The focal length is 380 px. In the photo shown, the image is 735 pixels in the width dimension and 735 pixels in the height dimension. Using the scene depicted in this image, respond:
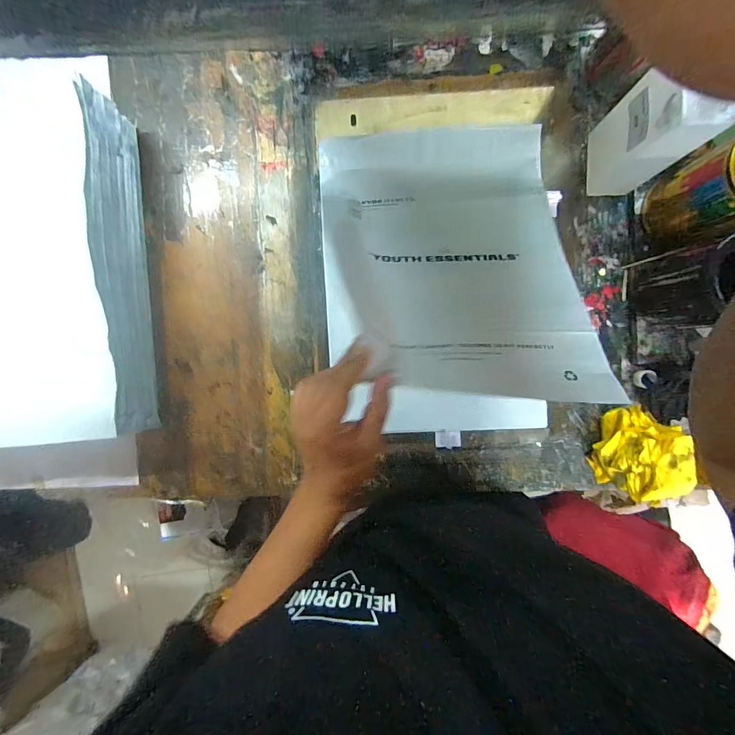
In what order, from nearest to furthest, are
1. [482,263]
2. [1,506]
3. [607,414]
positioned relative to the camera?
[482,263] → [607,414] → [1,506]

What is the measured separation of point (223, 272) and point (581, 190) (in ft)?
1.87

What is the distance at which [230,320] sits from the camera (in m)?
0.63

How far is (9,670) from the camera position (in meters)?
1.43

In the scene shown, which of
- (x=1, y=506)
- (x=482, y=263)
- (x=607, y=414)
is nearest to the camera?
(x=482, y=263)

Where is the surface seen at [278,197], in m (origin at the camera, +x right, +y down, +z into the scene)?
(-0.144, -0.274, 0.613)

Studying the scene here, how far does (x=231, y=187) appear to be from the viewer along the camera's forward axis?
61.5 centimetres

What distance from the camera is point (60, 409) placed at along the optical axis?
755 mm

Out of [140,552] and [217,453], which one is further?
[140,552]

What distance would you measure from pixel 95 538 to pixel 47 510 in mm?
204

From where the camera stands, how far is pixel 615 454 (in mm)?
568

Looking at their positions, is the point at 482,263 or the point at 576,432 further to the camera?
the point at 576,432

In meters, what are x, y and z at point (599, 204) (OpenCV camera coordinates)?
(0.351, -0.246, 0.576)

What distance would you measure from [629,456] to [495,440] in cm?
19.0

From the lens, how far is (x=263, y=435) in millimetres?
639

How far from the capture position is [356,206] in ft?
1.89

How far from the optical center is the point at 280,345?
0.62 m

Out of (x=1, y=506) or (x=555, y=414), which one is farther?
(x=1, y=506)

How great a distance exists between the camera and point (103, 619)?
1498 mm

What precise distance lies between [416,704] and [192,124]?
81.2cm

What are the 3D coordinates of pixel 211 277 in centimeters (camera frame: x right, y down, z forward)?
(-25.6, -14.8, 62.5)

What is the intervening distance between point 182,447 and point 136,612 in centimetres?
136.6

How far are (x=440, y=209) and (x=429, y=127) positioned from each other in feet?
0.49
